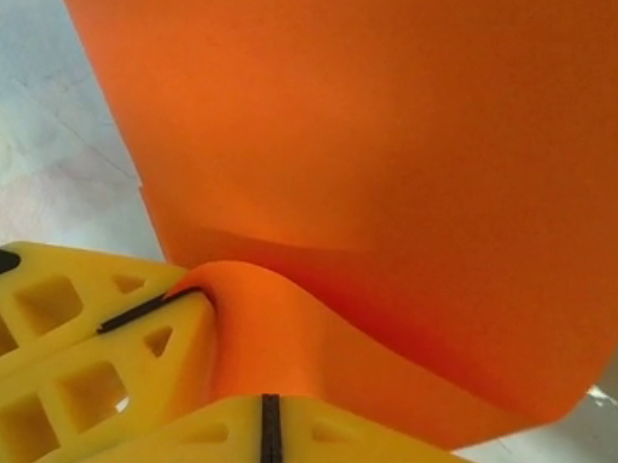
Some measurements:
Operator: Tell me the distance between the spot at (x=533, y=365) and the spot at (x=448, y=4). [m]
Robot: 0.044
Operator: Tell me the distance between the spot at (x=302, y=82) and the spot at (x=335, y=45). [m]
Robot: 0.009
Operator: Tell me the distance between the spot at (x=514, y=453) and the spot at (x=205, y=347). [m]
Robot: 0.057
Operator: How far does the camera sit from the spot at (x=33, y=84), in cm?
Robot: 16.0
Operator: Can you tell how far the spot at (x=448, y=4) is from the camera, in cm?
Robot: 6.7
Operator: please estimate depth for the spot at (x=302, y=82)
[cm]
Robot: 8.8
